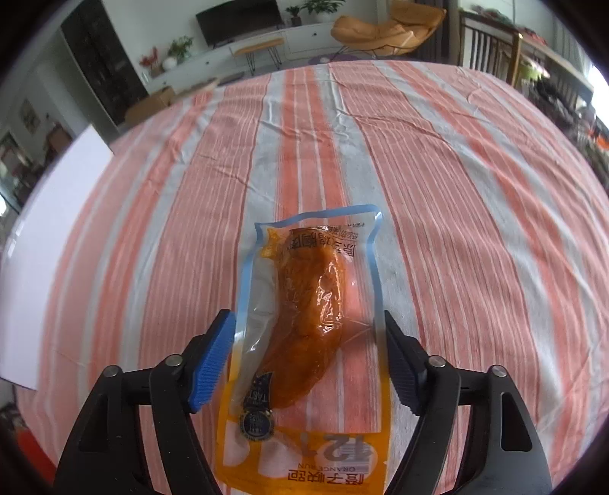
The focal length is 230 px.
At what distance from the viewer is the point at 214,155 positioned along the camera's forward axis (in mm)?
232

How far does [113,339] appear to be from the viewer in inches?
5.72

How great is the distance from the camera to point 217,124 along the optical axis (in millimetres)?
272

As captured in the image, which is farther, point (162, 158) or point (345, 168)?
point (162, 158)

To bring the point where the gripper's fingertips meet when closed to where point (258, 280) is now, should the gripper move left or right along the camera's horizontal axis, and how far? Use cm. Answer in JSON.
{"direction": "left", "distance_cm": 2.9}

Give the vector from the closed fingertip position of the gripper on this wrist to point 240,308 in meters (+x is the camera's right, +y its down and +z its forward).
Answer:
(-0.039, -0.002, 0.011)

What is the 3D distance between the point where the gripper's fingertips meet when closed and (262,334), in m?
0.026

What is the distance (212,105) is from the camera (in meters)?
0.320

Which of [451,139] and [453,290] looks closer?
[453,290]

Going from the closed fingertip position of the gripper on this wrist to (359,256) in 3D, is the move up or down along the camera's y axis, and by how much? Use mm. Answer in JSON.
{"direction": "up", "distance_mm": 34}

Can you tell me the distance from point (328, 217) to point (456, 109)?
24.1cm

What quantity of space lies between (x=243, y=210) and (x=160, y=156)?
0.676 feet

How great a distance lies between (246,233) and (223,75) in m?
2.732

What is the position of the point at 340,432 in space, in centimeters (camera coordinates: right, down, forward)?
(2.0, 9.3, 9.5)

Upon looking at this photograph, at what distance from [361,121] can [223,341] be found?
0.762ft

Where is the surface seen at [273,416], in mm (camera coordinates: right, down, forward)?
(-15, 89, 105)

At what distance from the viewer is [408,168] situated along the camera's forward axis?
17.0 centimetres

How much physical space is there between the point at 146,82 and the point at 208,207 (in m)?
3.166

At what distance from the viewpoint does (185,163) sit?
239 millimetres

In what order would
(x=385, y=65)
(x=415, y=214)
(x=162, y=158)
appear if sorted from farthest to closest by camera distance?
(x=385, y=65) > (x=162, y=158) > (x=415, y=214)

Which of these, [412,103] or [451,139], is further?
[412,103]

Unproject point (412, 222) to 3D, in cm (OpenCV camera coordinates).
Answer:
(7.5, -2.1, 14.5)

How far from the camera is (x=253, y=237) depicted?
16.4 centimetres

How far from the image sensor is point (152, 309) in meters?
0.152

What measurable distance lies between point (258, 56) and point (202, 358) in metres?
2.686

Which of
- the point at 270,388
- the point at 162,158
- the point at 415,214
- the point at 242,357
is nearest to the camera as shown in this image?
the point at 270,388

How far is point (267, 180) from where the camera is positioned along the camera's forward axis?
0.191m
